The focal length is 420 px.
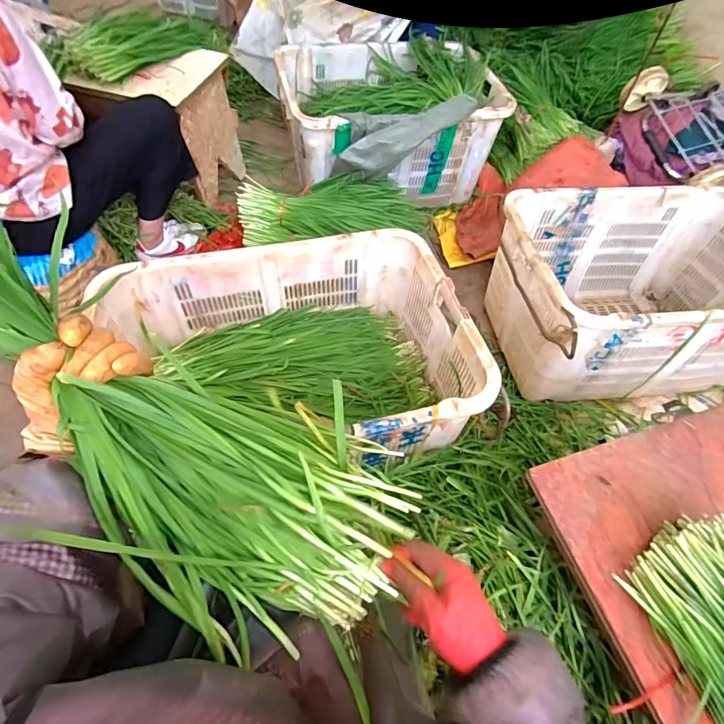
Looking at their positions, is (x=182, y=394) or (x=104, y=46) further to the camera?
(x=104, y=46)

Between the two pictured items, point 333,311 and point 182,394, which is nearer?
point 182,394

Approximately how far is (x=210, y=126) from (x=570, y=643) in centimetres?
151.4

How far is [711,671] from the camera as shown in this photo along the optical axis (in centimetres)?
45.4

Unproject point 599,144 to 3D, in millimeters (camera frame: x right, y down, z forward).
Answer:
(838, -767, 1488)

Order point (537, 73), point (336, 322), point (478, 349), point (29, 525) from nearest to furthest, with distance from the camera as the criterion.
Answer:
point (29, 525) → point (478, 349) → point (336, 322) → point (537, 73)

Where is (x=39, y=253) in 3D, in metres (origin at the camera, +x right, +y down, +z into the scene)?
(-0.739, -0.249, 0.966)

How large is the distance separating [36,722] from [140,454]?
7.30 inches

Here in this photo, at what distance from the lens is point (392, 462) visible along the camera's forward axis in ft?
2.541

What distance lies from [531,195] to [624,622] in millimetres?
957

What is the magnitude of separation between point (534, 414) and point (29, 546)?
100.6 centimetres

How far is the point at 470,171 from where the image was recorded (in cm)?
146.1

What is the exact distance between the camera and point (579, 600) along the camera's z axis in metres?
0.602

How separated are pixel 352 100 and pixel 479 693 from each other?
159.1 cm

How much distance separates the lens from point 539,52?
5.983 feet

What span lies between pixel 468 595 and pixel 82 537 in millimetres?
317

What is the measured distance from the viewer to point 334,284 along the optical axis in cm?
103.0

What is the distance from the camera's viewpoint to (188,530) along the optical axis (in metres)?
0.352

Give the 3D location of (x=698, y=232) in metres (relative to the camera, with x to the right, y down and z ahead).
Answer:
(1.011, -0.390, 1.269)

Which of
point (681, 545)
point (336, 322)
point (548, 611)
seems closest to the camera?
point (681, 545)

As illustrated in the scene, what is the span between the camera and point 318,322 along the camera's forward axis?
1.013 m

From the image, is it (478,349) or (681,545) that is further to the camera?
(478,349)

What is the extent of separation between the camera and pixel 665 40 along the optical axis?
1787 mm
